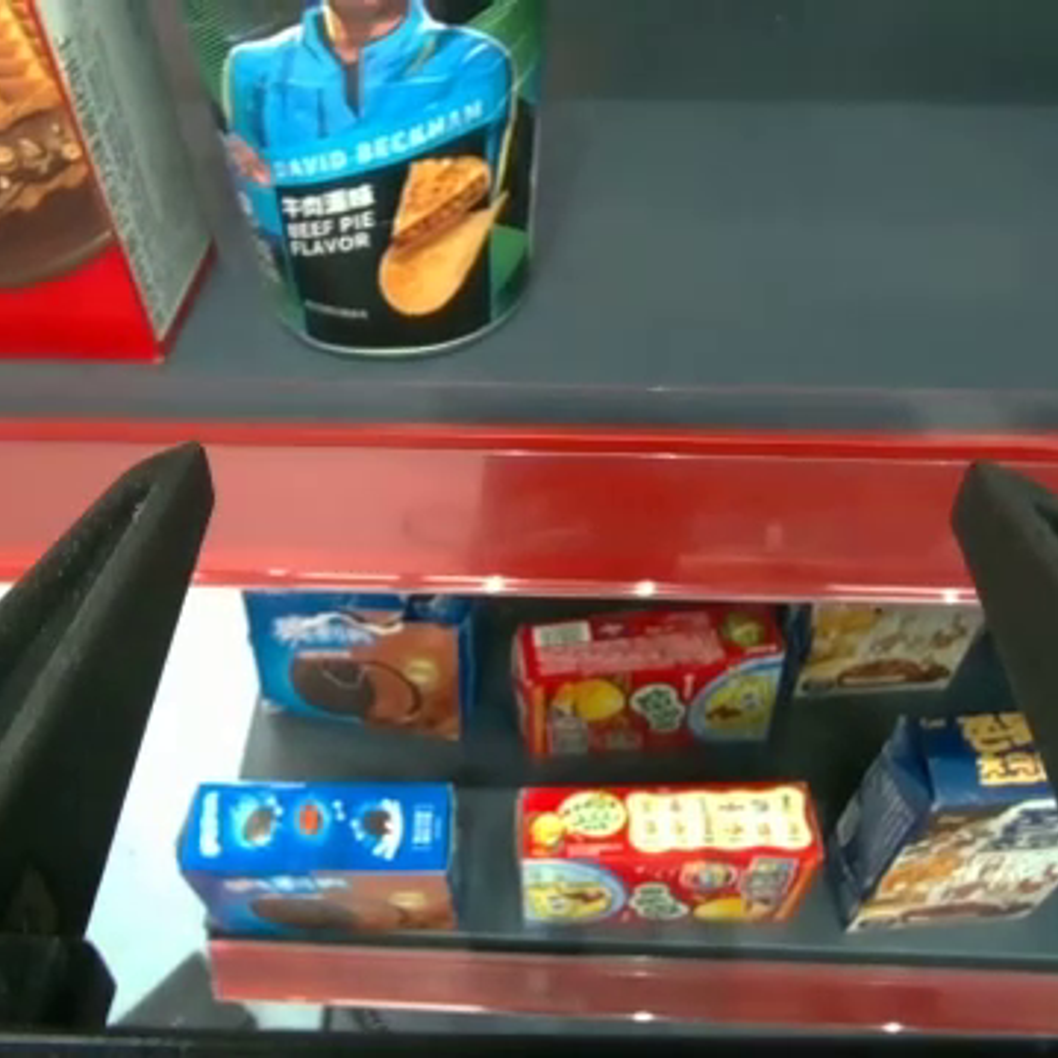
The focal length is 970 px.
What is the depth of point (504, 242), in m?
0.20
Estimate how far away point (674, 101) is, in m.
0.29
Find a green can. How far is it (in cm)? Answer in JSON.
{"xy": [371, 89], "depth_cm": 17.2}
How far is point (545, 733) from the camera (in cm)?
54.9
